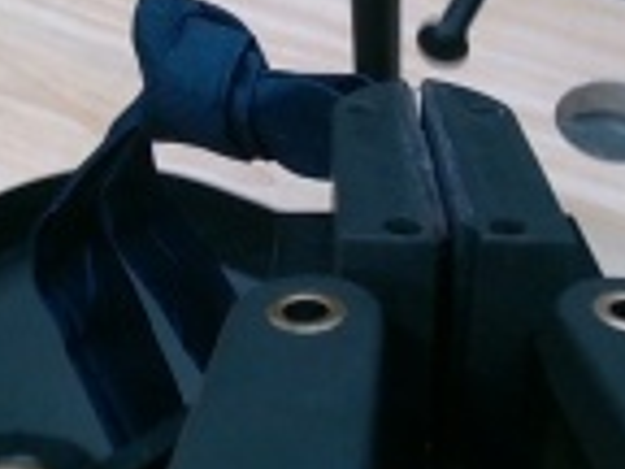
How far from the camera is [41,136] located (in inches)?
15.89

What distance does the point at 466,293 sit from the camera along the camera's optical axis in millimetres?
80

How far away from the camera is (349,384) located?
0.065 m

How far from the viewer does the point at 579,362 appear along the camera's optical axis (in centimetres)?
6.8

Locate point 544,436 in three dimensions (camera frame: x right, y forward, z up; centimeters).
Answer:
(1.9, 8.0, -1.7)

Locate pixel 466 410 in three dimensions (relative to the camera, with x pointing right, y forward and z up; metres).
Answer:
(0.013, 0.084, -0.015)

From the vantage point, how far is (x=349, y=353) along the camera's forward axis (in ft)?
0.223

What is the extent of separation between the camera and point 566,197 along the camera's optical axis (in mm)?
361

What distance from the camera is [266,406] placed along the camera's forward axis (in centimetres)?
6.3

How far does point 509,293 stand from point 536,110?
326mm

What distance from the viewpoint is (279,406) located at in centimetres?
6.3

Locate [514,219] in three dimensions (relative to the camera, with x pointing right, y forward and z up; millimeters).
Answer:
(17, 81, 1)

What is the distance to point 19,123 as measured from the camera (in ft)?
1.345

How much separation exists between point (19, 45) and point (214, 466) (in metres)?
0.423
